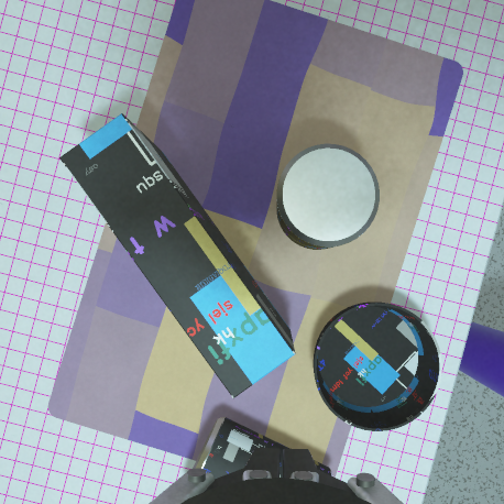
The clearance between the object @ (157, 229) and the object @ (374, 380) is 2.2 cm.
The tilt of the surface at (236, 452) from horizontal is 43 degrees.
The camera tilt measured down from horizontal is 87 degrees.
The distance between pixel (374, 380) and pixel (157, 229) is 24.7 cm.
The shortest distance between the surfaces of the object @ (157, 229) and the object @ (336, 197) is 4.7 cm.
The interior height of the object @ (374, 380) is 4.7 cm.
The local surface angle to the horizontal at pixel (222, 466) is 22 degrees.
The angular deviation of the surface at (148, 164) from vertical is 89 degrees.
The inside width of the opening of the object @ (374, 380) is 10.1 cm.
